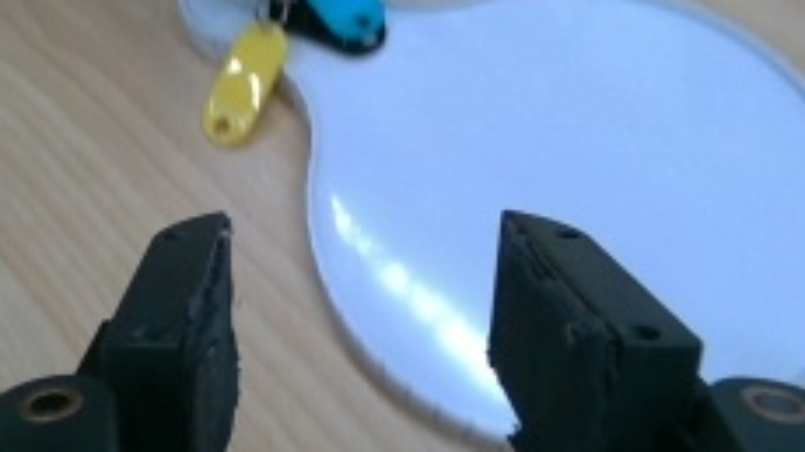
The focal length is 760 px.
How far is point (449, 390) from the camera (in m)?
0.217
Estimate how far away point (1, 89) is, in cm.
31.1
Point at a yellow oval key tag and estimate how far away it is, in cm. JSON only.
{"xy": [239, 89], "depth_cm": 27.9}
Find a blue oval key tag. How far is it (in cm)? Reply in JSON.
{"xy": [341, 5], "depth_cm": 27.8}
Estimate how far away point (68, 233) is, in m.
0.275
